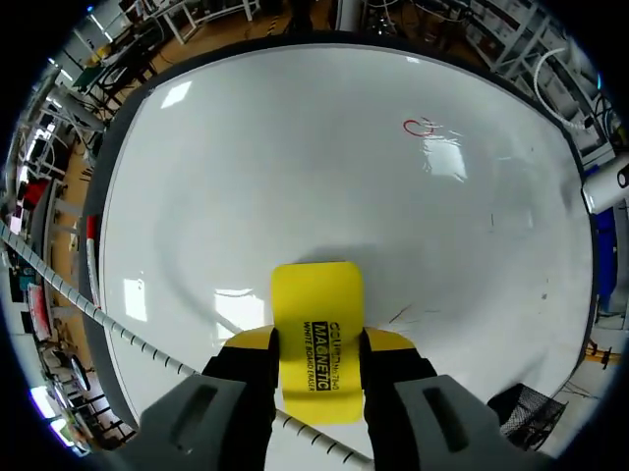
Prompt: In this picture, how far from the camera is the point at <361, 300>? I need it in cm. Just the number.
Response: 11.0

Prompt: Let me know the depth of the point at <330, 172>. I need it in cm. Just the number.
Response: 15.3

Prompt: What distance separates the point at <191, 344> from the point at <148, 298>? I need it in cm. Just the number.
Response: 6.4

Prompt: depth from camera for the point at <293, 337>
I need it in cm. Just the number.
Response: 10.7

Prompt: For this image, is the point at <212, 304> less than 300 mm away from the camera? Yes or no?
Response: yes

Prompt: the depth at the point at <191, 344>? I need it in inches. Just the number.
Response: 5.4

